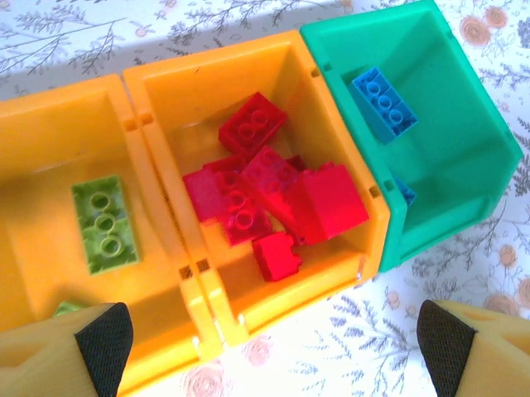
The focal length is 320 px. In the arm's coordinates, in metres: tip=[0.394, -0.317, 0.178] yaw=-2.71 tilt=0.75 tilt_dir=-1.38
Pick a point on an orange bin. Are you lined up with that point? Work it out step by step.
Orange bin: at (186, 95)
Where the gripper would land, going straight down: (231, 301)
Error right in the image ≈ -0.036 m
Error up in the image ≈ 0.135 m
Image right, in the arm's axes = (cos(yaw), sin(yaw)) = (cos(-2.71), sin(-2.71)) = (-0.908, -0.418)
Image up, in the arm's axes = (-sin(yaw), cos(yaw)) = (0.418, -0.908)
Move = error right × image right + error up × image up = -0.036 × (-0.908, -0.418) + 0.135 × (0.418, -0.908) = (0.089, -0.108) m
New position = tip + move = (0.394, -0.317) + (0.089, -0.108) = (0.483, -0.425) m
Distance to move = √(0.089² + (-0.108)²) = 0.140 m
Lined up (within 0.02 m)? 0.140 ≥ 0.02, so no
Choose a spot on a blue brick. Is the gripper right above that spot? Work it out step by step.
Blue brick: at (389, 116)
Where the gripper would land, going straight down: (231, 301)
Error right in the image ≈ 0.136 m
Error up in the image ≈ 0.152 m
Image right, in the arm's axes = (cos(yaw), sin(yaw)) = (cos(-2.71), sin(-2.71)) = (-0.908, -0.418)
Image up, in the arm's axes = (-sin(yaw), cos(yaw)) = (0.418, -0.908)
Move = error right × image right + error up × image up = 0.136 × (-0.908, -0.418) + 0.152 × (0.418, -0.908) = (-0.060, -0.195) m
New position = tip + move = (0.394, -0.317) + (-0.060, -0.195) = (0.334, -0.512) m
Distance to move = √((-0.060)² + (-0.195)²) = 0.204 m
Lined up (within 0.02 m)? 0.204 ≥ 0.02, so no
